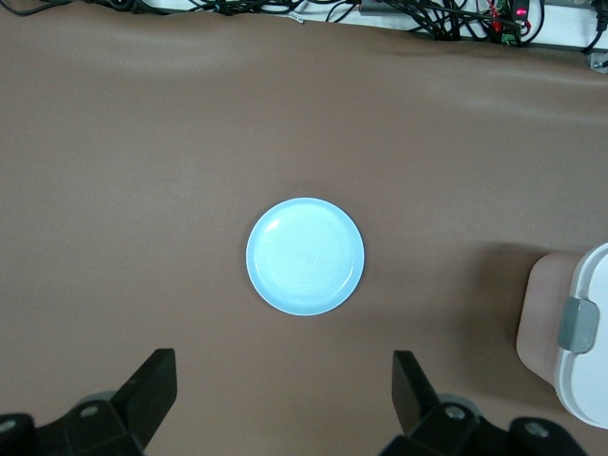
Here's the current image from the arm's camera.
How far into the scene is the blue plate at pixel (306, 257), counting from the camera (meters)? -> roughly 0.594 meters
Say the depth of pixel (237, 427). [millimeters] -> roughly 596 millimeters
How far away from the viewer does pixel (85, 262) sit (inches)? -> roughly 23.4 inches
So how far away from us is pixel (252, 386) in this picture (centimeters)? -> roughly 59.7 centimeters
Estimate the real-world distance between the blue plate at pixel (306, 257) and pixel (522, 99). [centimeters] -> roughly 44.7 centimeters
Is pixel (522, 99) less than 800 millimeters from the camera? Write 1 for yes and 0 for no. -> 1
